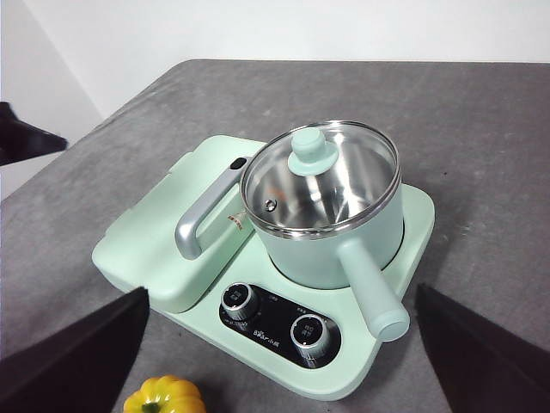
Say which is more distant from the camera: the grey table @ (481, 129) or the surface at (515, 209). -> From the camera's viewpoint, the farther of the grey table @ (481, 129) and the surface at (515, 209) is the grey table @ (481, 129).
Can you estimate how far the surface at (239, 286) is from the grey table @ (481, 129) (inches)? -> Measured in 3D, the distance from the grey table @ (481, 129) to the surface at (239, 286) is 16.5 inches.
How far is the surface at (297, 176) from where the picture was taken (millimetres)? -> The surface at (297, 176) appears at a camera distance of 403 millimetres.
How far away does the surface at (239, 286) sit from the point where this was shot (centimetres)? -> From the lens, the surface at (239, 286) is about 39.3 centimetres away.
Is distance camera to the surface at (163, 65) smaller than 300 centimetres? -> yep
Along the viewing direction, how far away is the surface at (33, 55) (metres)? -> Seen from the camera, the surface at (33, 55) lies at a depth of 1.297 metres.
